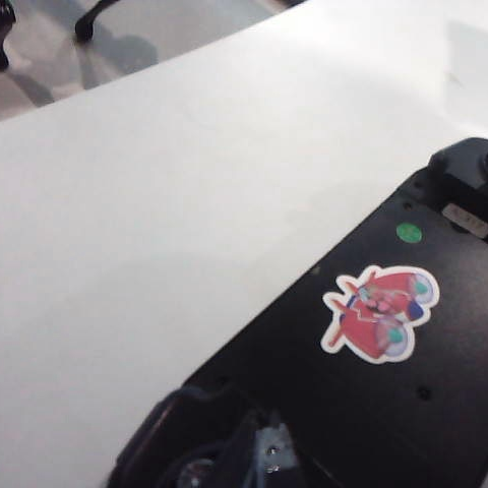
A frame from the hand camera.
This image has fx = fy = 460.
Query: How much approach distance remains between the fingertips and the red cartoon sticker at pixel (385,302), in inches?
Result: 2.7 in
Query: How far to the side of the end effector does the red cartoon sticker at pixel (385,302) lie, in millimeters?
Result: right 37 mm
